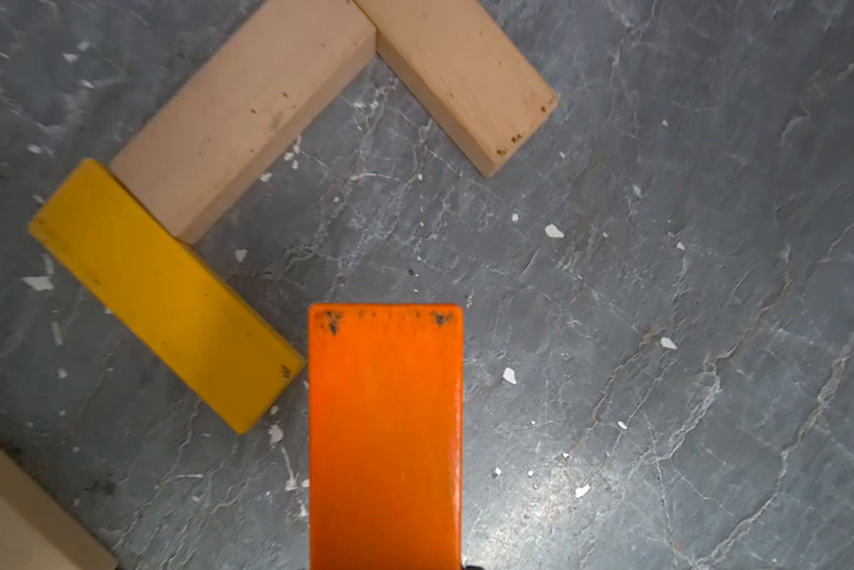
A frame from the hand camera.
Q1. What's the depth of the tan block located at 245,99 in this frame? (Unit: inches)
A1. About 5.4 in from the camera.

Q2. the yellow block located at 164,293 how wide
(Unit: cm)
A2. It measures about 2.9 cm.

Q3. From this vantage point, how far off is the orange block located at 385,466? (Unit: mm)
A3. About 77 mm from the camera.

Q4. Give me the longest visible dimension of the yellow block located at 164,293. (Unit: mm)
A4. Roughly 88 mm at its longest.

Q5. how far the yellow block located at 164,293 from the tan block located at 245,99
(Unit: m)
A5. approx 0.061 m

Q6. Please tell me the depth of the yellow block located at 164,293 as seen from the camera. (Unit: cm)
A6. Depth: 13.7 cm.

